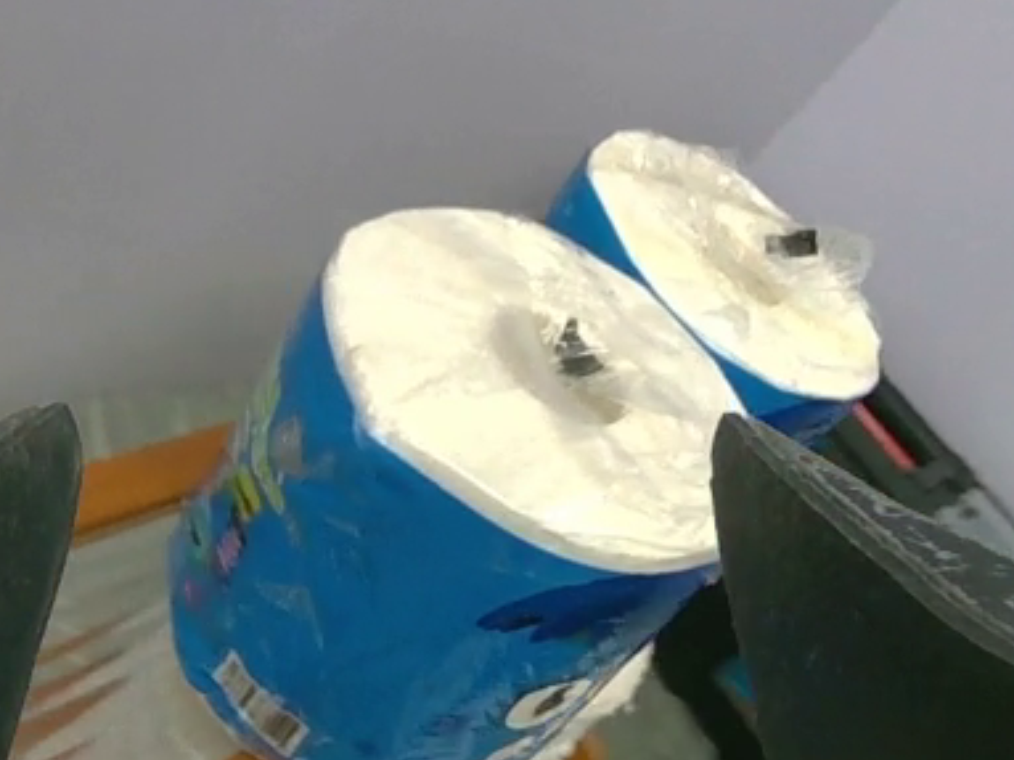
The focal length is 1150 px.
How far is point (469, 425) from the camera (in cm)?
22.1
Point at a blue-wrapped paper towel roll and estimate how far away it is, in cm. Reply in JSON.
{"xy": [443, 538], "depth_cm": 21.4}
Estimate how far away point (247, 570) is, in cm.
24.8
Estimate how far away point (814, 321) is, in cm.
33.5
